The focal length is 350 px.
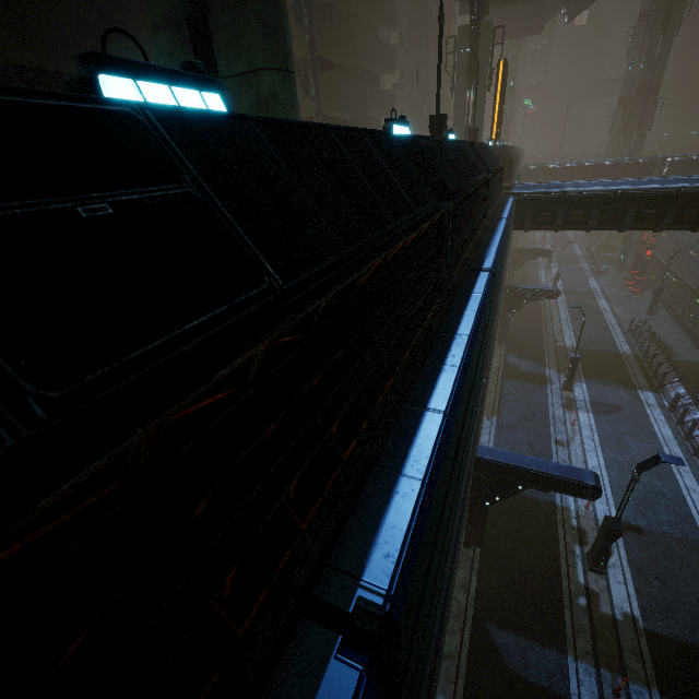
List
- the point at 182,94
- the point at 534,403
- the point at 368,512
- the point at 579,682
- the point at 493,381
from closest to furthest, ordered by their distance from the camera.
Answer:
the point at 368,512 → the point at 182,94 → the point at 579,682 → the point at 534,403 → the point at 493,381

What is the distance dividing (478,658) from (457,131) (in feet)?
97.8

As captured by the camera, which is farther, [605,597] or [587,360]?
[587,360]

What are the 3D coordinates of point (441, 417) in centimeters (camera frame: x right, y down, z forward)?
(76, 56, 287)

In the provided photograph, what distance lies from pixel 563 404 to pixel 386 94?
2666 centimetres

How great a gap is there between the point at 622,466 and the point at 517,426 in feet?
16.0

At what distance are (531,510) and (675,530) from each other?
528cm

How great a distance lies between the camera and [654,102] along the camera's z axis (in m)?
40.7

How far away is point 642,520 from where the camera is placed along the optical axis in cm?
1441

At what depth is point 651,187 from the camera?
1381cm

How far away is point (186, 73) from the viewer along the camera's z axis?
8.71 ft

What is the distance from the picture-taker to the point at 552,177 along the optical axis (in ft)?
131

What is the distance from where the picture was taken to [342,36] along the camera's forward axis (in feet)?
68.1

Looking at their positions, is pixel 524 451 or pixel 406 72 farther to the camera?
pixel 406 72

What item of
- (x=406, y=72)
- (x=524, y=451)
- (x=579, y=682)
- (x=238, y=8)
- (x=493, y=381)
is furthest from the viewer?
(x=406, y=72)

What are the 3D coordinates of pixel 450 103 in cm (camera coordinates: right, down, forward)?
(1321, -3220, 4569)

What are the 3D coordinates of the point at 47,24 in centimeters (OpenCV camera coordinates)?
(-730, -785, 845)

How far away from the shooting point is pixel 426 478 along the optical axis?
2.36m

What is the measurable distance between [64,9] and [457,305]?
482 inches

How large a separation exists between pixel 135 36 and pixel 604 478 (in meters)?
24.5

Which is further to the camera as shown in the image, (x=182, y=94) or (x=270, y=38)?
(x=270, y=38)

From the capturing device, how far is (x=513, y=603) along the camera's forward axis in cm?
1211

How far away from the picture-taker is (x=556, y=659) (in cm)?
1071
